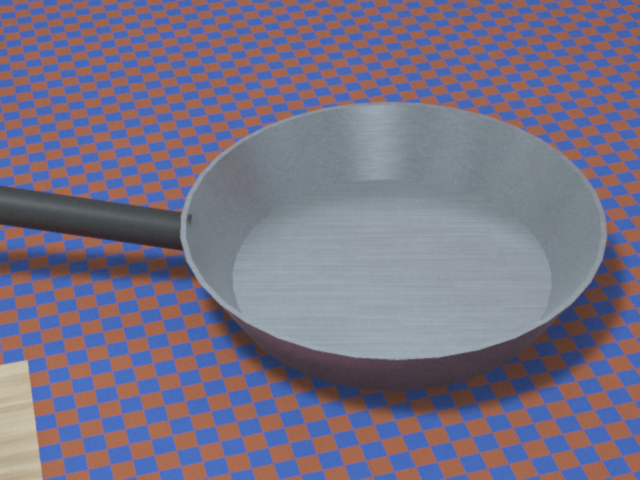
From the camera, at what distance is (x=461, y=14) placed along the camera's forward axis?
1.05 metres

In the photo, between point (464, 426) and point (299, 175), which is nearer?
point (464, 426)

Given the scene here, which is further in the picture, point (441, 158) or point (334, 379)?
point (441, 158)

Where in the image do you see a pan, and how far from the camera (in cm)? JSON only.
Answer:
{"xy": [372, 240], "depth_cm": 82.3}

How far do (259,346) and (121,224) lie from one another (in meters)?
0.10

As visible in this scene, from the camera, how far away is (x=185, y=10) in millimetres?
1064

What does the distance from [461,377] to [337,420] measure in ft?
0.23

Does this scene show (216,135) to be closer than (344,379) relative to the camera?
No

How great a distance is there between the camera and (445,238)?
823mm

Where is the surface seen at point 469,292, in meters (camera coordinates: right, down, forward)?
(0.086, 0.030, 0.783)

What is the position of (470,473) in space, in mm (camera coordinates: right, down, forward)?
(75, 116, 679)

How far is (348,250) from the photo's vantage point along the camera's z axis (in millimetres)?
816

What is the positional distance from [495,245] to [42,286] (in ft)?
0.88

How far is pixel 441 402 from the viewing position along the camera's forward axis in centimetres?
71.9

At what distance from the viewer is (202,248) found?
0.78m

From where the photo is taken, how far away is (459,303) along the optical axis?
0.78 metres

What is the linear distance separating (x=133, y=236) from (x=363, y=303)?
13.6cm

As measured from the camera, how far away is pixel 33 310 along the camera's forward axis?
784mm
